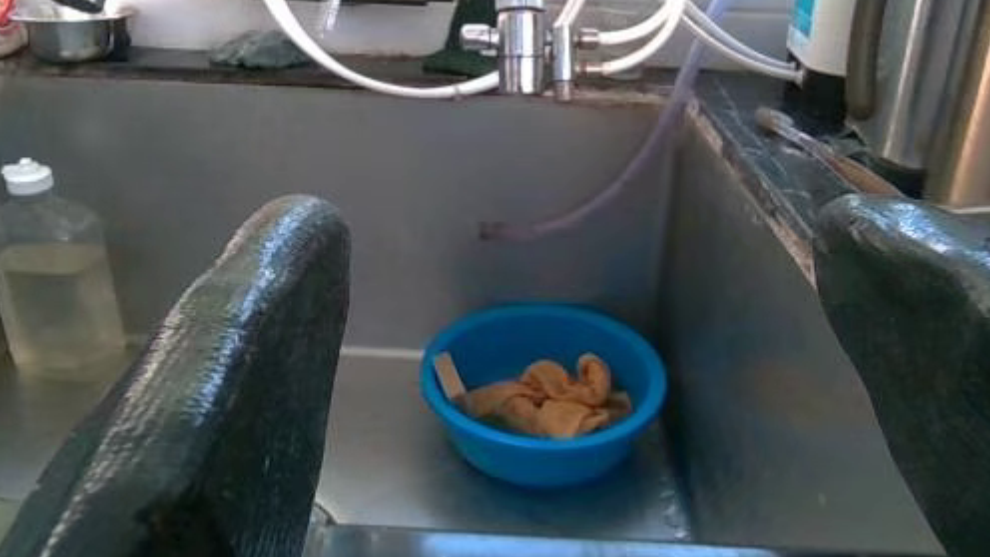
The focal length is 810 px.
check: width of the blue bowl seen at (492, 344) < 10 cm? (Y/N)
N.
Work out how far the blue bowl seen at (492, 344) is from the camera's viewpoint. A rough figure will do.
0.59 m, roughly.
